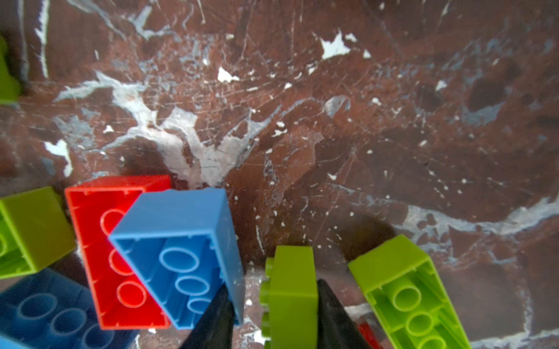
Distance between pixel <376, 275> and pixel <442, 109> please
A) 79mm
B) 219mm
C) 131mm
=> A
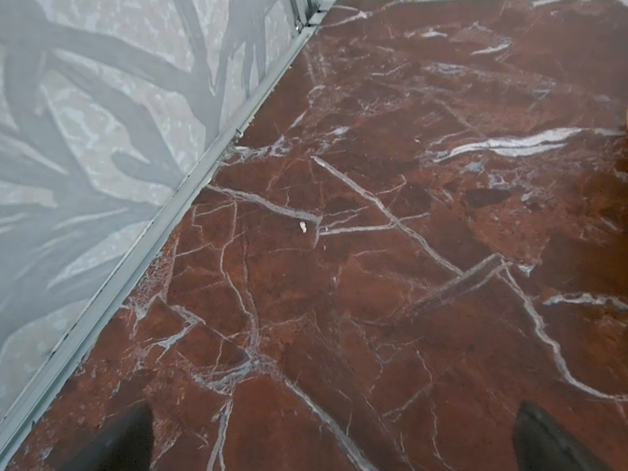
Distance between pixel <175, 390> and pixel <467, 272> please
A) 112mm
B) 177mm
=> B
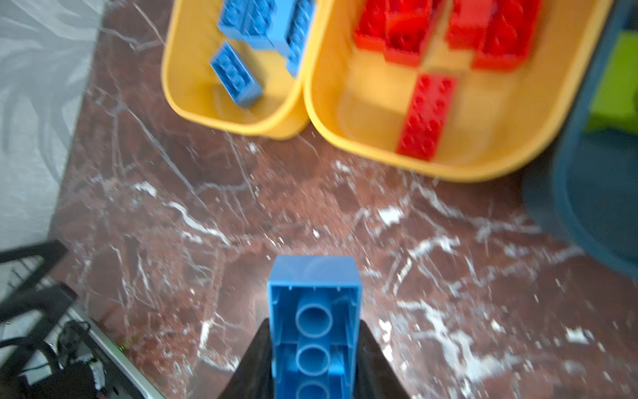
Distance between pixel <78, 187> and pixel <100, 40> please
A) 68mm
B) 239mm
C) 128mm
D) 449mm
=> B
